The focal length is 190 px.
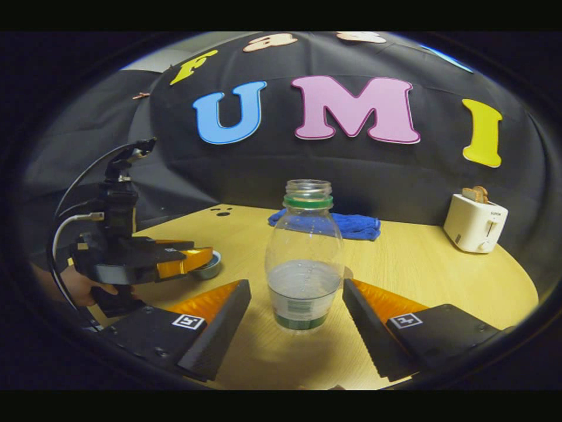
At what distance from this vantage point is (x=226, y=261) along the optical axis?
40.7 centimetres

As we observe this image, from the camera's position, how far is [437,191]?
46.4 cm

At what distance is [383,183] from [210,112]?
717 millimetres

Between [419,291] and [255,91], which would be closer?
[419,291]

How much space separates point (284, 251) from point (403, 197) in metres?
0.570

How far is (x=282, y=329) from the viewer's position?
0.202 metres

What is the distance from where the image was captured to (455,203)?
0.400 metres

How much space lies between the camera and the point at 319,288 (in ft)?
0.490

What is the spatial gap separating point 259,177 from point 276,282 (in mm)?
605

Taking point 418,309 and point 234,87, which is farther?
point 234,87

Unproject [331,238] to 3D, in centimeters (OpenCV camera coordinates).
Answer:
(4.0, 2.5, 14.3)

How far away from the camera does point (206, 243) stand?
50.4 centimetres

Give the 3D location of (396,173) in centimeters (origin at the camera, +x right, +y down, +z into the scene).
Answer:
(36.9, -14.0, 50.7)

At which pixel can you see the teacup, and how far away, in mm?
(209,268), 328 mm

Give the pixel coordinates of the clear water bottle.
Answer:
(304,264)

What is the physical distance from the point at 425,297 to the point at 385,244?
0.236 meters

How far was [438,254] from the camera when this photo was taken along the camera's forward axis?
13.53 inches

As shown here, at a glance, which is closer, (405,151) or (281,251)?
(281,251)

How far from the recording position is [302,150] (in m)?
0.596
